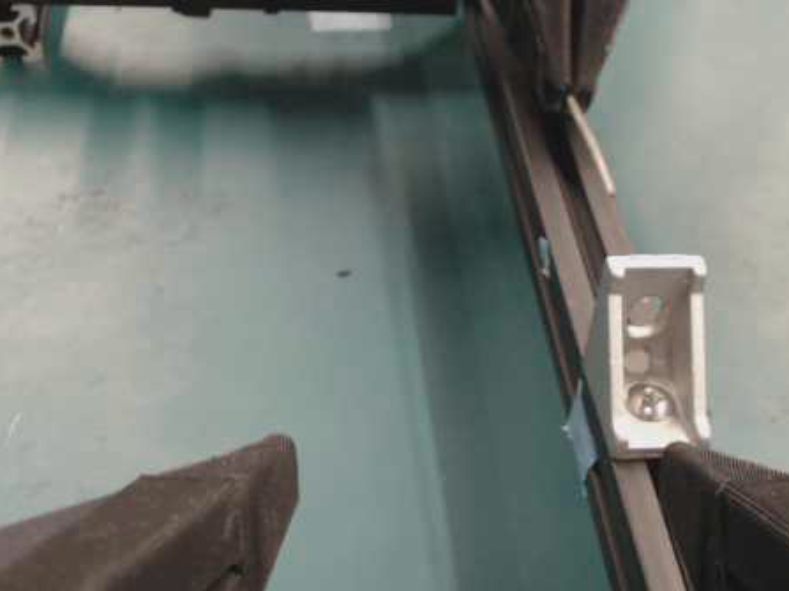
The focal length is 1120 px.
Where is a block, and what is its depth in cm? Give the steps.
Position in the image: (652, 353)
Edges: (643, 254), (649, 455)
Apparent size = √((649 − 643)² + (455 − 254)²) = 201 px
Actual size ≈ 3.8 cm
Depth = focal length × actual size / apparent size = 1120 × 3.8 / 201 = 21.2 cm
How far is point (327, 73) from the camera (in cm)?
38.3
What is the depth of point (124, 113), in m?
0.355
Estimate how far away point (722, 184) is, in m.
0.354
